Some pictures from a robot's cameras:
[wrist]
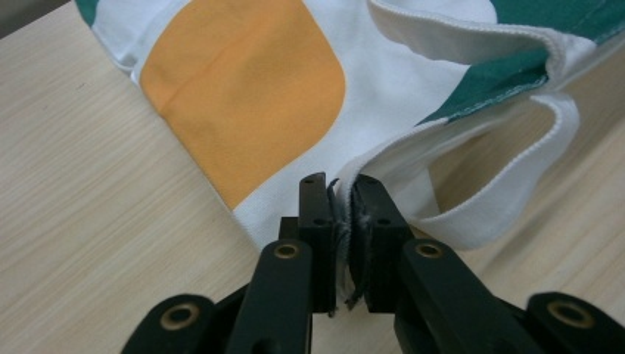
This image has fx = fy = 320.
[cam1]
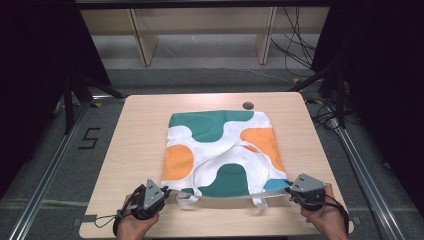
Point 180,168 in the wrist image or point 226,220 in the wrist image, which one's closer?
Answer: Point 226,220 in the wrist image.
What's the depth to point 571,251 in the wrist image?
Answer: 13 cm.
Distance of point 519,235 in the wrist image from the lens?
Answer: 14 cm.
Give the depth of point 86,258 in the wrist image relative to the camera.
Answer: 18 cm.
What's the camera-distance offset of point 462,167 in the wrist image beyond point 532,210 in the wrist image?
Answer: 2 cm.
